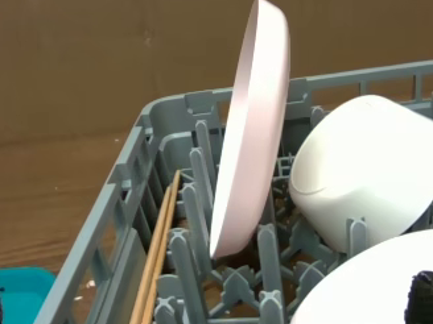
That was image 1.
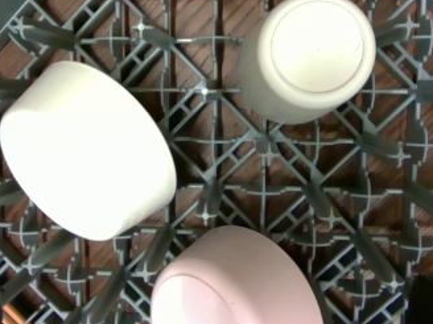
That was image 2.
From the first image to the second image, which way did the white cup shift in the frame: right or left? left
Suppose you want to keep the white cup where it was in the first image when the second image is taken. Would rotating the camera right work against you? yes
